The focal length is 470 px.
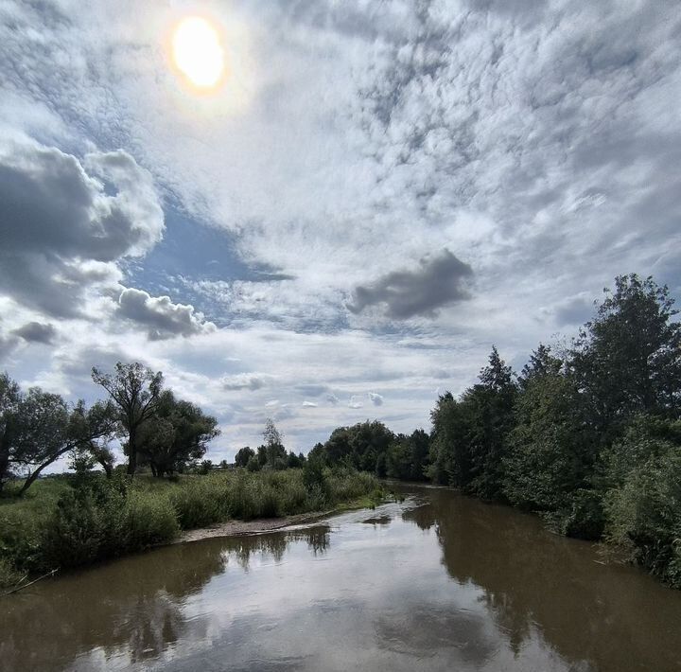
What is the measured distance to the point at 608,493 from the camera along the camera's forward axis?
16.4 m

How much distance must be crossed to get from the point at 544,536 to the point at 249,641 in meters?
16.3

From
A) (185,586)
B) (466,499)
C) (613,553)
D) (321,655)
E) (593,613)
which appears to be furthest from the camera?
(466,499)

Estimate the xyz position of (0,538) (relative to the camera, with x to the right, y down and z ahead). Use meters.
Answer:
(-10.90, 6.47, 15.17)

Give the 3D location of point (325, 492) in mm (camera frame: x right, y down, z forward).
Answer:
(-1039, 11099, 33562)

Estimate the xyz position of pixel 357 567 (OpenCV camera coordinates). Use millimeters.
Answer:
(563, 7446, 15242)

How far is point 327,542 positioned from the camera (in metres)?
20.1

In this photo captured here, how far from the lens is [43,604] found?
12.5 metres

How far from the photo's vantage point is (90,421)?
1606 inches

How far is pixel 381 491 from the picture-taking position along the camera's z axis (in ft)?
140

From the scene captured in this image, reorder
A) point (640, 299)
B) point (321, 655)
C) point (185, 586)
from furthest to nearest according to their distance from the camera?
point (640, 299)
point (185, 586)
point (321, 655)

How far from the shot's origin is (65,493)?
1639 cm

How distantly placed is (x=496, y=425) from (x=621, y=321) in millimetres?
16577

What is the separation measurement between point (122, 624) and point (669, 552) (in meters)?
14.2

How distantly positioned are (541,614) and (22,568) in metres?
15.0

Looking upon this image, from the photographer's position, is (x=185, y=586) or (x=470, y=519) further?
(x=470, y=519)

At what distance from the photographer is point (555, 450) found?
22141 millimetres

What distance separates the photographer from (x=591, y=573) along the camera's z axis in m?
14.2

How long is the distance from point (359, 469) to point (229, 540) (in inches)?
2395

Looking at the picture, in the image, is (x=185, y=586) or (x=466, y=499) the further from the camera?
(x=466, y=499)

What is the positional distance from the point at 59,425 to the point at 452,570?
33.9 m

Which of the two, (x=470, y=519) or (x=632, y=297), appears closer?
(x=632, y=297)

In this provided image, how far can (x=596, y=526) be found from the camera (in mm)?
19266
